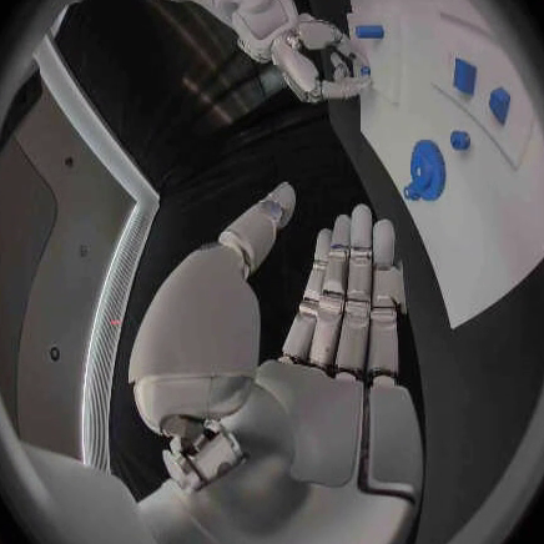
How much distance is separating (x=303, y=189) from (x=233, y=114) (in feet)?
2.595

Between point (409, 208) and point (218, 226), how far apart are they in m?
0.932

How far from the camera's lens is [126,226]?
3.884 feet

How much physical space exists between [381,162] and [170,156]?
5.693ft

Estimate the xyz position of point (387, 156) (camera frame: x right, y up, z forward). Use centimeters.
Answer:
(21.0, 16.6, 23.6)

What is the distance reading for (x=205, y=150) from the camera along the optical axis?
131.2 centimetres

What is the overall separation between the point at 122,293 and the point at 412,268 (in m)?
1.635

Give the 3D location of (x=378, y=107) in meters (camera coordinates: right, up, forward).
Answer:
(0.183, 0.223, 0.201)

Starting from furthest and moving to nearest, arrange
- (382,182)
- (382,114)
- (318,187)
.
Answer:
1. (318,187)
2. (382,182)
3. (382,114)

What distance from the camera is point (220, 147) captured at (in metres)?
1.274

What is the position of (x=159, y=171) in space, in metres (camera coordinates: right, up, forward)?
(-1.190, 0.835, 1.427)

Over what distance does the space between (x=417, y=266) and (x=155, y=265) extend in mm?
1403

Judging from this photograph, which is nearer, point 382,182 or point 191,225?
point 382,182

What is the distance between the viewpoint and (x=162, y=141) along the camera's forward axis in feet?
3.776

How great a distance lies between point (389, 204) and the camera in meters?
0.288

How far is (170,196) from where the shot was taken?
142.0 centimetres

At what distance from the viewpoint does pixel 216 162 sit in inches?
51.12

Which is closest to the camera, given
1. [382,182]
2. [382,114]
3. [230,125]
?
[382,114]

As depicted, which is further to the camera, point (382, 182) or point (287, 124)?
point (287, 124)

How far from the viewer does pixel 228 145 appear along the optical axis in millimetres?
1248

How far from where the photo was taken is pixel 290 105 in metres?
0.999

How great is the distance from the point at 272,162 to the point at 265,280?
26.16 inches

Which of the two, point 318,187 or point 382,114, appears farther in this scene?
point 318,187
